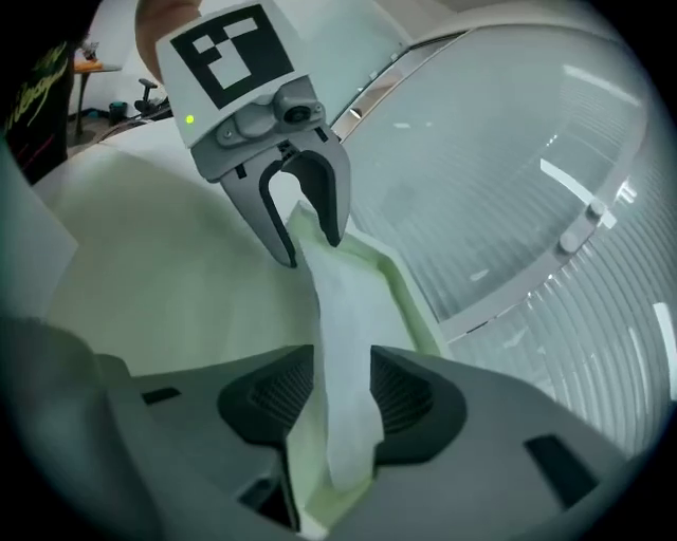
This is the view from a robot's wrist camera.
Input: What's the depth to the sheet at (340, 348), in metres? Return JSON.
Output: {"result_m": 0.157}
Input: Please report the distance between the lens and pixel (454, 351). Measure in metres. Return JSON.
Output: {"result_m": 0.233}
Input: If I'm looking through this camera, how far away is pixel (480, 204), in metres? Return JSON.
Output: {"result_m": 0.261}
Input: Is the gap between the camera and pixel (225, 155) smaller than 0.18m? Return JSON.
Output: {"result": true}
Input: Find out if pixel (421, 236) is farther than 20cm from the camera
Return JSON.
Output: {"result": true}
